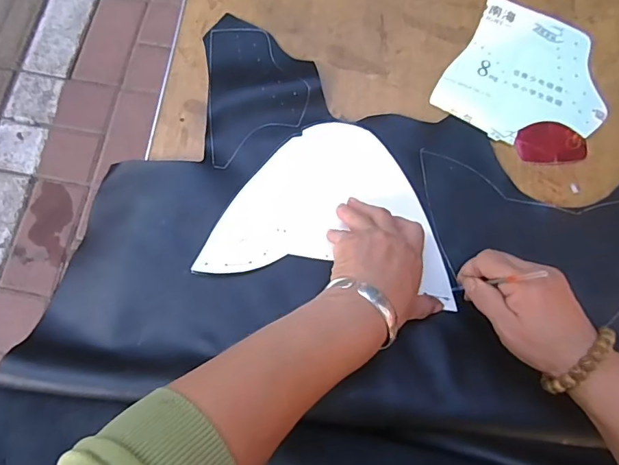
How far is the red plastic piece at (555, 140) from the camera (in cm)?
45.3
